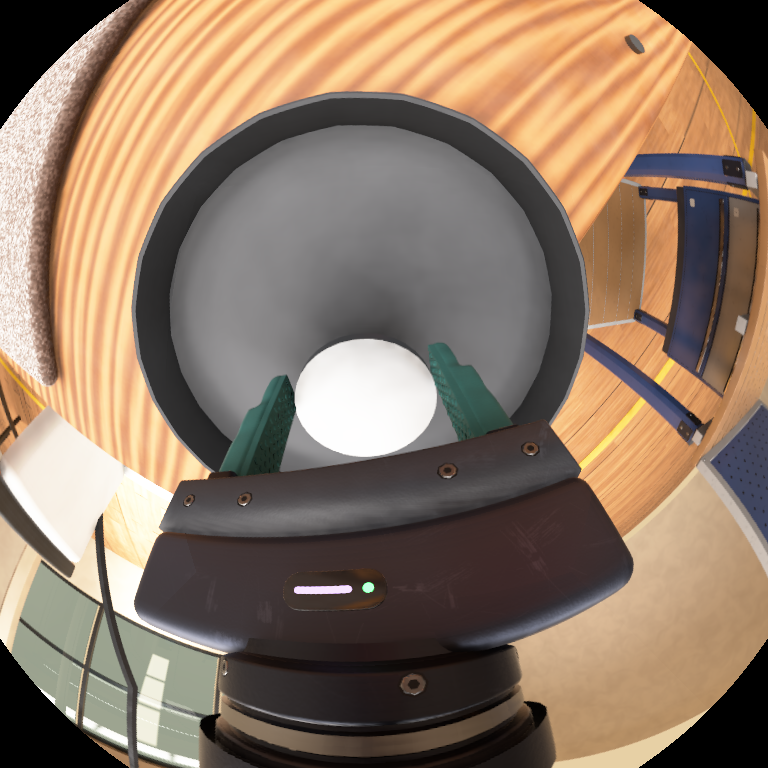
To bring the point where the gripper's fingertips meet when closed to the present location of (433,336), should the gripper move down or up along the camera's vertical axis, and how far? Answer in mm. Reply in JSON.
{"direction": "up", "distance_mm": 27}

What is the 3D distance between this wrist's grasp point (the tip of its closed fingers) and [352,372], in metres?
0.010

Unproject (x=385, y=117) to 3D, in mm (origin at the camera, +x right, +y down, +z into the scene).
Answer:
(1, -140, 98)

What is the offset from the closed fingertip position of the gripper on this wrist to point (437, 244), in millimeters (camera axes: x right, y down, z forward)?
(46, -80, 1)

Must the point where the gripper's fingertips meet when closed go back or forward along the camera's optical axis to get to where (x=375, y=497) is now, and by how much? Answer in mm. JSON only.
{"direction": "back", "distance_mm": 96}

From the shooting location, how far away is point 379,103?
8.2 centimetres

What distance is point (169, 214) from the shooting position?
0.098 metres

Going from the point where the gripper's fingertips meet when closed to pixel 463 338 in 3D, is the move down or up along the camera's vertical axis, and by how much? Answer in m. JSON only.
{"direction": "up", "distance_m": 0.027}

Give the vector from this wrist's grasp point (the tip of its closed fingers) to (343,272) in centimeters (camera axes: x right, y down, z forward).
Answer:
(-1.1, -6.3, 0.7)

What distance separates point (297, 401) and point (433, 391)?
0.076 m

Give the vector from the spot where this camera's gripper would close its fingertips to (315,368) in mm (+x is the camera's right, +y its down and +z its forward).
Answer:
(-22, -3, -13)

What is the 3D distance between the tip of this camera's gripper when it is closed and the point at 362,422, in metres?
0.029

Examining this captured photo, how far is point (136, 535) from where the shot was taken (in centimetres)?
192.4

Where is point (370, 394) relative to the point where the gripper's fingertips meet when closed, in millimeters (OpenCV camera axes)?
(6, 11, -2)

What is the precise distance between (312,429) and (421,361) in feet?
0.246

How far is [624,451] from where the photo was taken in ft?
5.334

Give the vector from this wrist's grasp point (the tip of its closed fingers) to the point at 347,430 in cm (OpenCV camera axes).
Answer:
(-0.8, 3.3, 1.0)

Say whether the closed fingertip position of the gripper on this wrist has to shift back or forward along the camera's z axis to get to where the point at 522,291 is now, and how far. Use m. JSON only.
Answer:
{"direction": "forward", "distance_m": 0.019}

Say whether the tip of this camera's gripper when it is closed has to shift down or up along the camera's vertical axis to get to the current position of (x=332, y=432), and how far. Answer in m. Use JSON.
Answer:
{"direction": "down", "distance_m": 0.034}

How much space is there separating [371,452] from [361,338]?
77mm
